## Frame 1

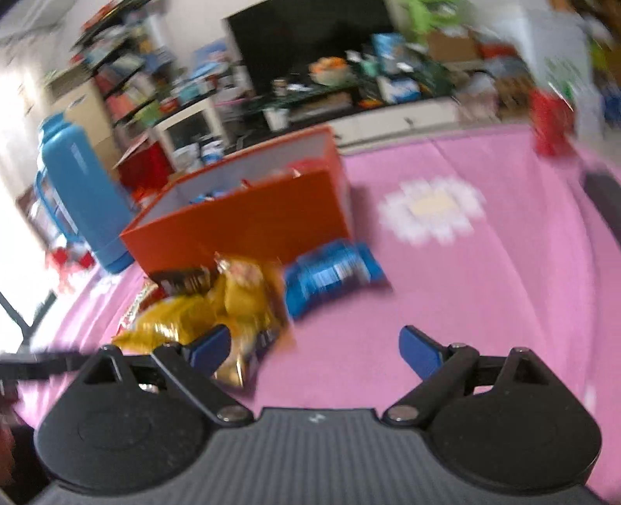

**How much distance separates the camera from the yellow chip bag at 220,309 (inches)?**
9.5 inches or so.

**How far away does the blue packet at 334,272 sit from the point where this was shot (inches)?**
Somewhere near 9.7 inches.

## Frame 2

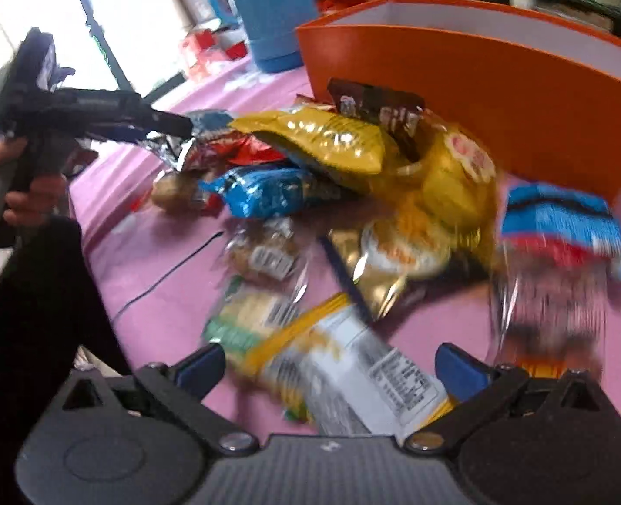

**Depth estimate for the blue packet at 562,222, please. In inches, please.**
The camera is 5.5 inches from the blue packet at 562,222.

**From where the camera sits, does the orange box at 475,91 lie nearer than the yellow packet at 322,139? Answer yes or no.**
no

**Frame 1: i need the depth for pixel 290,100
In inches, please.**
I'd say 57.7 inches.

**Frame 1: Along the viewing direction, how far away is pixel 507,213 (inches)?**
Its depth is about 10.4 inches.

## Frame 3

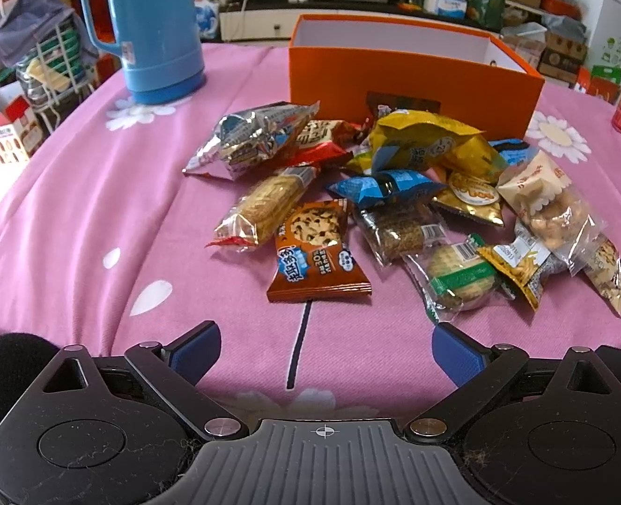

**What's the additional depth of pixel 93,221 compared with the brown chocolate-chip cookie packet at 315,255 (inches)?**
Pixel 93,221 is farther by 2.2 inches.

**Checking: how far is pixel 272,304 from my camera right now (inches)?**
It's 9.5 inches away.

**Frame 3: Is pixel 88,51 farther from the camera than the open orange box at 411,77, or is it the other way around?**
Pixel 88,51 is the farther one.

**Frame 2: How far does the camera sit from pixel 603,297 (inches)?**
Looks like 4.2 inches.

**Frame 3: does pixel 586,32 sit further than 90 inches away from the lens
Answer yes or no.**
no

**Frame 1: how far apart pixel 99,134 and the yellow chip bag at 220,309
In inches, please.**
Just about 98.0 inches.

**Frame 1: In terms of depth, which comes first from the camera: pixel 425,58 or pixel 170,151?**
Pretty sure it's pixel 425,58.

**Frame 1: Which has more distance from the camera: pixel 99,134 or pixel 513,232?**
The farther one is pixel 99,134.

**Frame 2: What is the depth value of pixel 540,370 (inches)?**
It's 4.2 inches away.

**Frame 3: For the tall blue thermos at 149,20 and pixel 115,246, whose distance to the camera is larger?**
That's the tall blue thermos at 149,20.

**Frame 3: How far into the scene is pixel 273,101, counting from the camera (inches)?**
Its depth is about 16.8 inches.

